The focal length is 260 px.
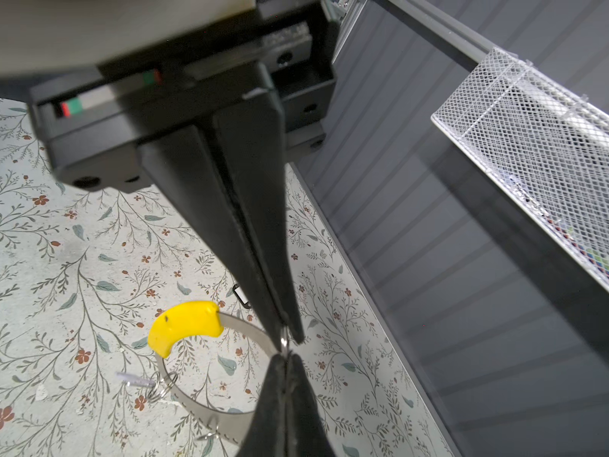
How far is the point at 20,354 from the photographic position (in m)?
0.269

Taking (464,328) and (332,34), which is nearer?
(332,34)

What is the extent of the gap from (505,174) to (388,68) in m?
0.381

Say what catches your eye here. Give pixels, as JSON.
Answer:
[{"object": "keyring", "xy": [247, 328]}]

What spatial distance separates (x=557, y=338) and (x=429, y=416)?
250 millimetres

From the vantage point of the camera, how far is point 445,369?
1.779ft

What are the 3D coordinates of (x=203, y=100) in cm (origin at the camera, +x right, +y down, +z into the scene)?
(-3.0, -3.6, 7.4)

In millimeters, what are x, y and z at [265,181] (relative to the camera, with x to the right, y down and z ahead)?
(-13, -14, 80)

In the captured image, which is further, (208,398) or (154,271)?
(154,271)

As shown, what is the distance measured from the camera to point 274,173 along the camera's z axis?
0.080 m

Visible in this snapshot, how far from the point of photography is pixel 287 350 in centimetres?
9.3

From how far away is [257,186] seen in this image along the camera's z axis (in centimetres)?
8.0

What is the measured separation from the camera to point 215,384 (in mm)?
355

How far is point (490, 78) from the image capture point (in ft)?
1.204

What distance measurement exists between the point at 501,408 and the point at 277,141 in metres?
0.612

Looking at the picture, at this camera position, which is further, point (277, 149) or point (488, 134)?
point (488, 134)

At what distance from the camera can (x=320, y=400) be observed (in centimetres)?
42.1

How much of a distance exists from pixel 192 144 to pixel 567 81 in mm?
550
